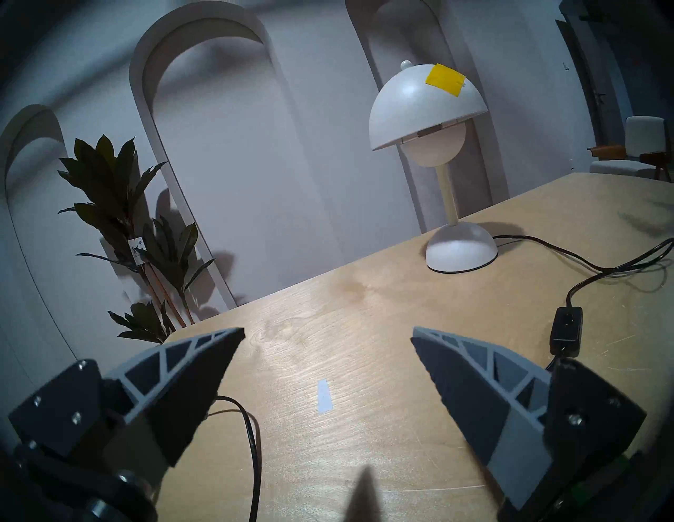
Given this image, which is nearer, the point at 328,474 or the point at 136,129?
the point at 328,474

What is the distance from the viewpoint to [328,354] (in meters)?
0.336

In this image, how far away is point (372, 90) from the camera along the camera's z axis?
158.0 centimetres

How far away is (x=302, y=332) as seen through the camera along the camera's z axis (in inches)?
16.04

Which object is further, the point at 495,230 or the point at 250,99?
the point at 250,99

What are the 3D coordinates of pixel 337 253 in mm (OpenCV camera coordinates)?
(14, -65, 1869)

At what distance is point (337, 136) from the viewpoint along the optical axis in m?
1.598

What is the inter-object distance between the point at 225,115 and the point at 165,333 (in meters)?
1.365

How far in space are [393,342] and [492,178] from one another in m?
2.323

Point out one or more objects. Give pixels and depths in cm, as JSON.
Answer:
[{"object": "white table lamp", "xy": [426, 105], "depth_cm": 29.9}, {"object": "small black switch", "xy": [568, 329], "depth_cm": 20.3}]

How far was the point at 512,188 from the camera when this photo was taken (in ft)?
6.544

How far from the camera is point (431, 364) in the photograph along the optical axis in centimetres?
9.5

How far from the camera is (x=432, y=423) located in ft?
0.651

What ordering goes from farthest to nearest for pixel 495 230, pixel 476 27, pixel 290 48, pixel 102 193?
pixel 476 27 → pixel 290 48 → pixel 102 193 → pixel 495 230

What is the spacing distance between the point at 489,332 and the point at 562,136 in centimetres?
295.4

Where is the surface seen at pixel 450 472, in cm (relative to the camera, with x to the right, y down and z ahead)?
(8.1, 14.9, 15.5)

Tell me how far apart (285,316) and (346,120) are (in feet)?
4.970

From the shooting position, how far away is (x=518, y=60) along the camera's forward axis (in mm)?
1743
